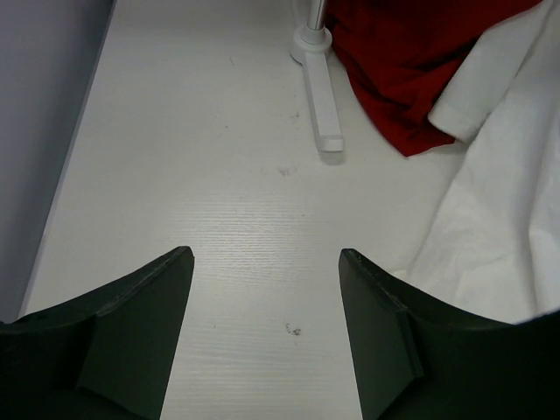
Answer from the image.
fingertips to the crumpled red shirt located at (x=411, y=70) = 378 millimeters
